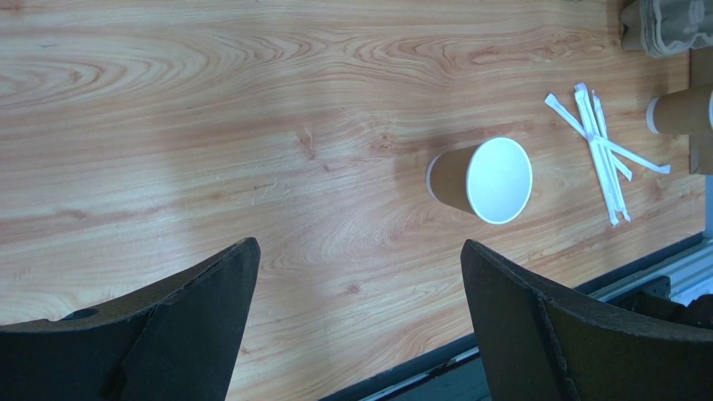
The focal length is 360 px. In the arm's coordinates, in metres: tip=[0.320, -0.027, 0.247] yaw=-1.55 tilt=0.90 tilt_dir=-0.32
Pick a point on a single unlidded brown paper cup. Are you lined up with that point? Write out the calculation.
Single unlidded brown paper cup: at (484, 179)
Spot straight below the gripper: (269, 210)
Offset right in the image: about 0.200 m
Offset up in the image: about 0.035 m
Image right, in the arm's axes = (cos(yaw), sin(yaw)) = (cos(-1.55), sin(-1.55)) = (0.021, -1.000)
Image up, in the arm's axes = (-sin(yaw), cos(yaw)) = (1.000, 0.021)
Move = offset right * image right + offset up * image up = 0.200 * (0.021, -1.000) + 0.035 * (1.000, 0.021) = (0.039, -0.199) m
Goal = tip + move = (0.320, -0.027) + (0.039, -0.199) = (0.359, -0.226) m
Length of the move = sqrt(0.039^2 + (-0.199)^2) = 0.203 m
Lined up (within 0.02 m)? 0.203 >= 0.02, so no
